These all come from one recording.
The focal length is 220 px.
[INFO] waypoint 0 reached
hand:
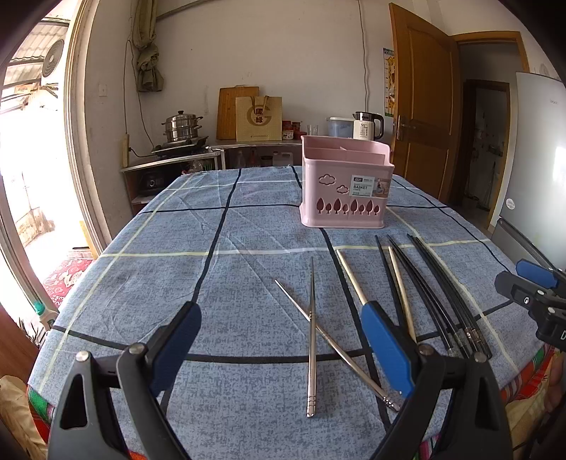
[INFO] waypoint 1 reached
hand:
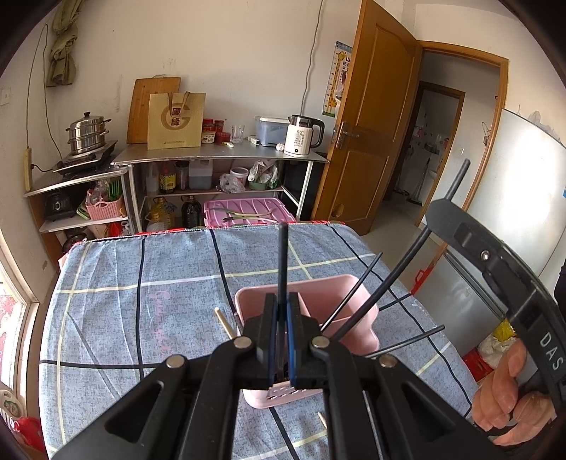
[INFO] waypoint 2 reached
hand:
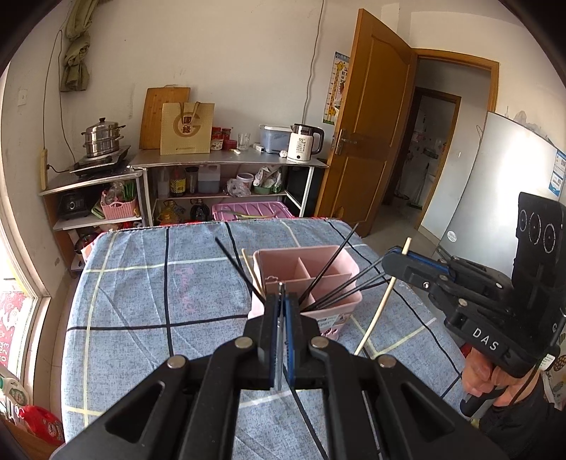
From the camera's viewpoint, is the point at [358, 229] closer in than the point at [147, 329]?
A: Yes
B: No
B
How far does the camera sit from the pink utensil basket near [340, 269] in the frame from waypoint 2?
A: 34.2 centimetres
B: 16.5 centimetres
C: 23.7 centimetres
A
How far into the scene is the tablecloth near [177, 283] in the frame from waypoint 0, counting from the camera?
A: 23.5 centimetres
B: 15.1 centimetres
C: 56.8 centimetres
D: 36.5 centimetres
A
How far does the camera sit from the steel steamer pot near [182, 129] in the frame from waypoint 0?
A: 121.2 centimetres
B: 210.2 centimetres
A
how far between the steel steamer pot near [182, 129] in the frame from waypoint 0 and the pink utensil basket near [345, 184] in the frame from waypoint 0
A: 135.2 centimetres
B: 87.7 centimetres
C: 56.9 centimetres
A
